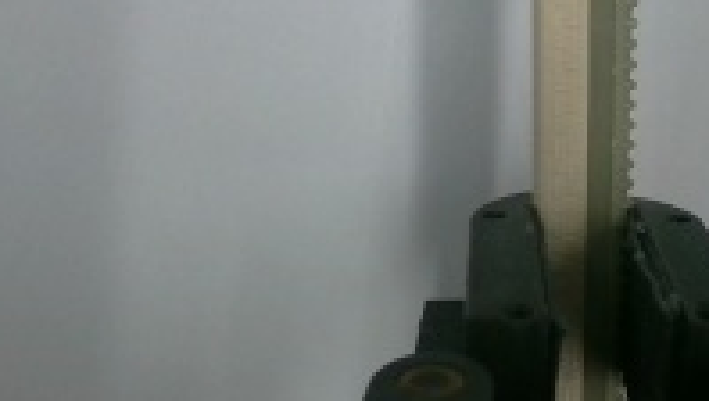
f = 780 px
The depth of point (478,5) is 11.3 cm.
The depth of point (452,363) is 7.1 cm.
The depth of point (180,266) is 12.1 cm.
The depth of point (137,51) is 11.6 cm.
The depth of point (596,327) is 9.1 cm.
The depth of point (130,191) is 11.9 cm.
